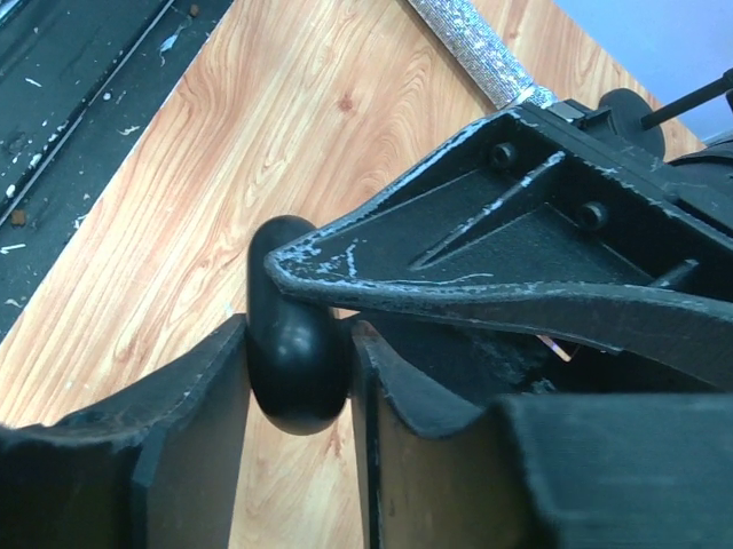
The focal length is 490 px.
* **camera depth of the surface at (118, 372):** 264 mm
* **farther from lens, the surface at (387, 416) or the surface at (0, 95):** the surface at (0, 95)
* **the surface at (464, 70) camera depth:** 500 mm
* **depth of the surface at (61, 301):** 256 mm
* **nearest pick (the surface at (322, 379), the surface at (24, 286)):** the surface at (322, 379)
